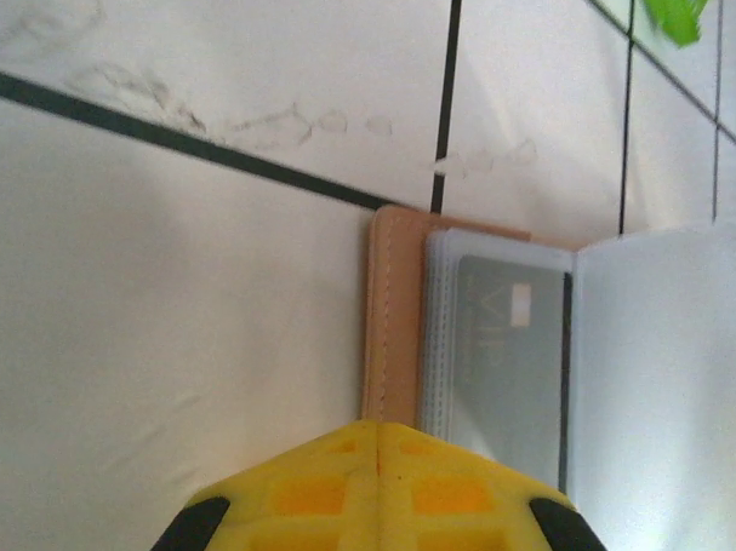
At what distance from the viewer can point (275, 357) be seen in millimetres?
95

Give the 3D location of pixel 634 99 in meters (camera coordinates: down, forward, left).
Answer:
(-0.072, 0.194, -0.109)

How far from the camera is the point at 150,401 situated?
81 mm

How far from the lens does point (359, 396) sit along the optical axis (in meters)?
0.107

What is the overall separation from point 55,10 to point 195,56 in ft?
0.071

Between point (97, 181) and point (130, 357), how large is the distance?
0.029m

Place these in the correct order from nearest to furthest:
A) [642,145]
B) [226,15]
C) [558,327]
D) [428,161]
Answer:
[226,15] → [428,161] → [558,327] → [642,145]

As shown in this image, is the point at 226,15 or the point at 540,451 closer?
the point at 226,15

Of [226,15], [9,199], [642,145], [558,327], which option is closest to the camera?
[9,199]

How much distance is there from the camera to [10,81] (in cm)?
7.0

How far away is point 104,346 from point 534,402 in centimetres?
11.1

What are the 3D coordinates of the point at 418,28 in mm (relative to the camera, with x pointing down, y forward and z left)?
(-63, 121, -13)

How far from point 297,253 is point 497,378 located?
0.064 m

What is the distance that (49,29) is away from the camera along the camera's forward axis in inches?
2.86

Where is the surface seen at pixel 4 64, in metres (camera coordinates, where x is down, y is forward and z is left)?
(-0.031, 0.069, 0.053)

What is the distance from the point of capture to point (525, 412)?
0.134m

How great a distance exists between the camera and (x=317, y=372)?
0.101m

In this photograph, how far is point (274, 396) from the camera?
95mm

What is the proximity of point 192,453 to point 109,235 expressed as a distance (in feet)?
0.133

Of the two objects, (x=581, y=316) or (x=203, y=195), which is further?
(x=581, y=316)

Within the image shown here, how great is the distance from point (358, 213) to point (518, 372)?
64 mm

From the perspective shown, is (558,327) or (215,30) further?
(558,327)

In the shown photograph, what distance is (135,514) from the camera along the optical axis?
0.079 metres
